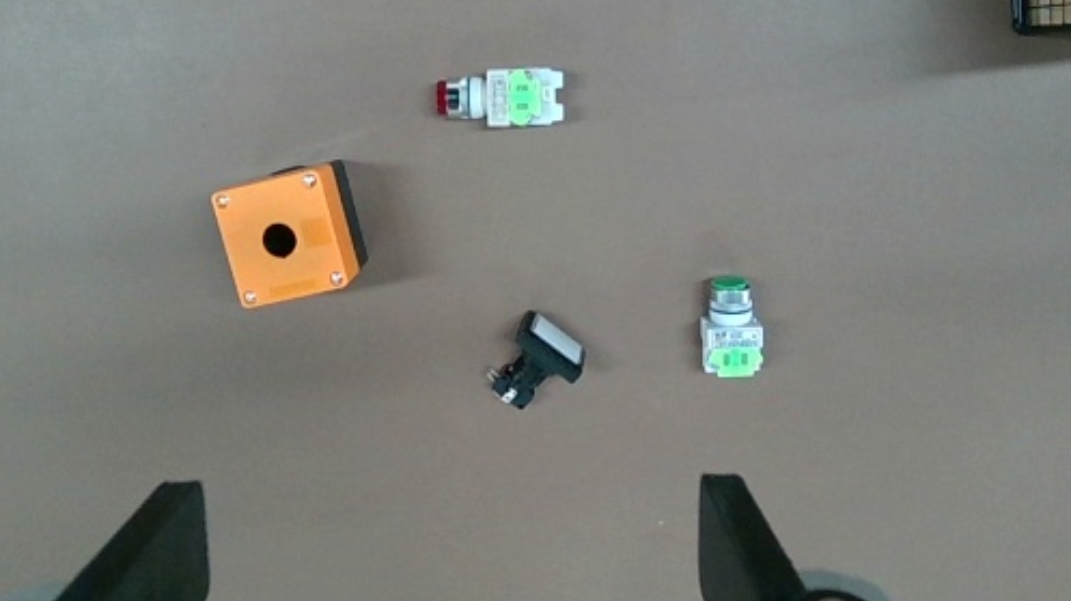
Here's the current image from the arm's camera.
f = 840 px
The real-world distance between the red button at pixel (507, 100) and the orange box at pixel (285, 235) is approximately 17 centimetres.
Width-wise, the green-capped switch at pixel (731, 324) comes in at 4 centimetres.
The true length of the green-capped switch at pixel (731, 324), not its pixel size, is 7 centimetres.
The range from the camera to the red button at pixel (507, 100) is 54 centimetres.
